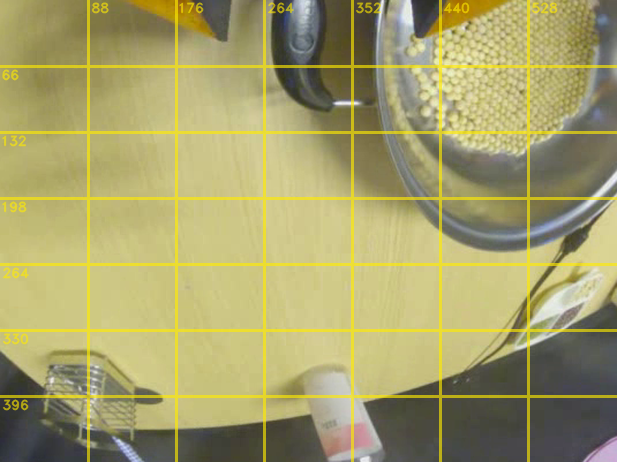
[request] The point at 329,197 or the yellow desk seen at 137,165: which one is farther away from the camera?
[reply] Between the point at 329,197 and the yellow desk seen at 137,165, the more distant from the lens is the point at 329,197.
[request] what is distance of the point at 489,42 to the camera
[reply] The point at 489,42 has a depth from the camera of 7.9 inches.
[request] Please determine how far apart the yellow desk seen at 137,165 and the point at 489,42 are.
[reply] As the crow flies, the yellow desk seen at 137,165 to the point at 489,42 is 10.1 inches.
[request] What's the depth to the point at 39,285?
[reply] Looking through the camera, the point at 39,285 is about 10.3 inches away.
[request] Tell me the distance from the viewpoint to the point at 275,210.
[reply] As far as I can tell, the point at 275,210 is 10.3 inches from the camera.
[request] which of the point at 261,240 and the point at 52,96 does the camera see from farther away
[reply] Seen from the camera, of the point at 261,240 and the point at 52,96 the further one is the point at 261,240.
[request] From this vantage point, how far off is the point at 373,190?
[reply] The range from the camera to the point at 373,190 is 10.6 inches.
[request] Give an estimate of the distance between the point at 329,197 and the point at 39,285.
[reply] The direct distance between the point at 329,197 and the point at 39,285 works out to 10.5 inches.
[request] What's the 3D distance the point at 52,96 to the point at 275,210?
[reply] The point at 275,210 lies at a distance from the point at 52,96 of about 6.9 inches.
